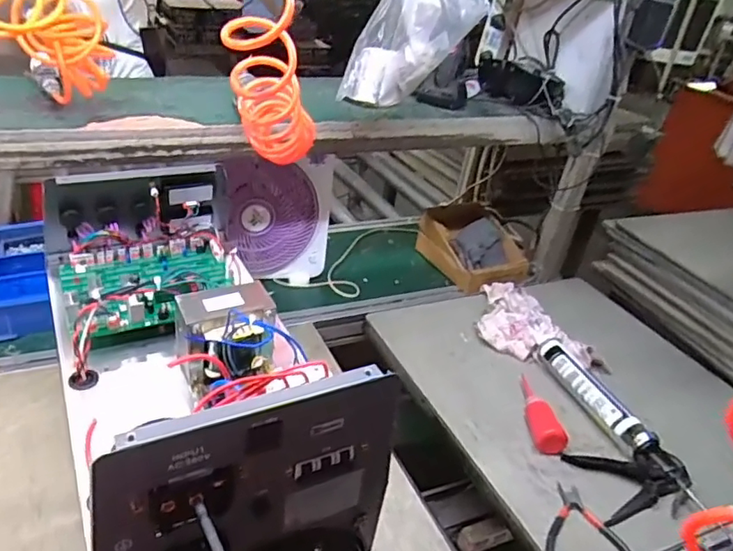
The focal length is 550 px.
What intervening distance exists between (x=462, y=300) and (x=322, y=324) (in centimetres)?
34.1

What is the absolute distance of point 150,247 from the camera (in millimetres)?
741

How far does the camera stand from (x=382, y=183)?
7.393 feet

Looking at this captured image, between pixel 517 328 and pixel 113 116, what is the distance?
0.84m

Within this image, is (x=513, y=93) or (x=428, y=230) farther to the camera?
(x=428, y=230)

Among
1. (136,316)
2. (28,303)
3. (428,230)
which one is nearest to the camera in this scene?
(136,316)

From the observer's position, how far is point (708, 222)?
1.11 metres

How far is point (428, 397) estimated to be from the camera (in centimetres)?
98.7

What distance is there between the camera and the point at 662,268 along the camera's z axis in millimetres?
1273

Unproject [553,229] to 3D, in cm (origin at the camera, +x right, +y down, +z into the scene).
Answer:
(43.2, -10.8, 133.1)

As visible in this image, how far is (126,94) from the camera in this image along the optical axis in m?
0.94

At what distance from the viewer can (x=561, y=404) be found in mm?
1016

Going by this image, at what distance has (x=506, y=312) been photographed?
1168mm

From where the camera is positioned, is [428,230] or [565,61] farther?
[428,230]

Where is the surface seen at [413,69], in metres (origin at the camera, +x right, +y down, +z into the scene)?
(0.070, -0.315, 0.846)

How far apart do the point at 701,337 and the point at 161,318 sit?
113.9 centimetres

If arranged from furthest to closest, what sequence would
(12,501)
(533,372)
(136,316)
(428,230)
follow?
1. (428,230)
2. (533,372)
3. (12,501)
4. (136,316)

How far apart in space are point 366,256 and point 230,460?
100.2cm

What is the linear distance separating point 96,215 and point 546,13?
105.4 centimetres

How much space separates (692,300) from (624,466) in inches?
19.30

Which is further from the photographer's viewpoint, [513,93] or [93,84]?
[513,93]

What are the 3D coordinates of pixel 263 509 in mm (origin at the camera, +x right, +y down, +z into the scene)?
(-83, 188, 437)

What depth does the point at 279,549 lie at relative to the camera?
1.917 ft
